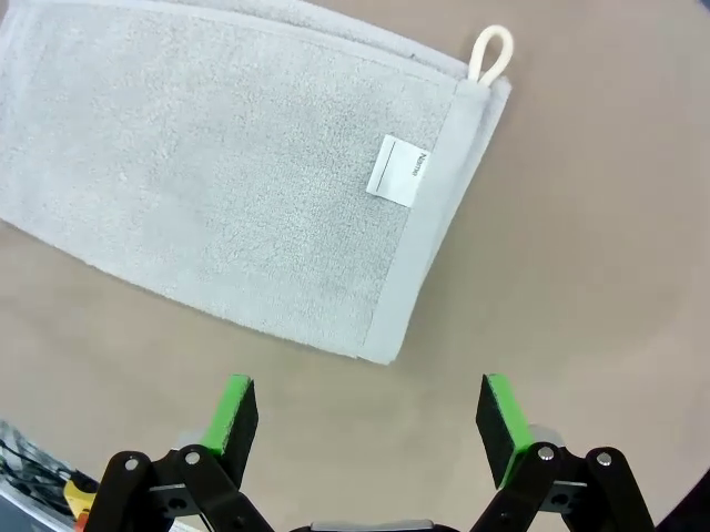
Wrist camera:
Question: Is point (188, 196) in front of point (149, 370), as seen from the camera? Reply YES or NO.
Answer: YES

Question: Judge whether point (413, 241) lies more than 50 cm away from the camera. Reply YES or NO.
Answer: NO

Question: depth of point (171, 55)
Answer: Around 18.8 cm.

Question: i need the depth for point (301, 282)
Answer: Estimated at 22.8 cm.

